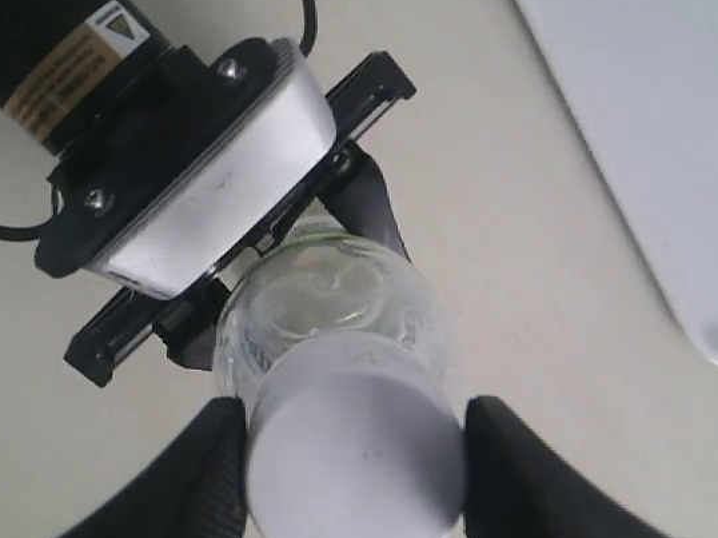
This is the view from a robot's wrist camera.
On screen, must the label move down or up to reach the white bottle cap at (358, 469)?
Answer: Down
To drag the white bottle cap at (358, 469) across to the white tray at (661, 55), does it go up or down in the image?
Answer: Up
The white bottle cap at (358, 469) doesn't move. Which way, right or left, does the label need to travel in the image to reach it?
Answer: Right
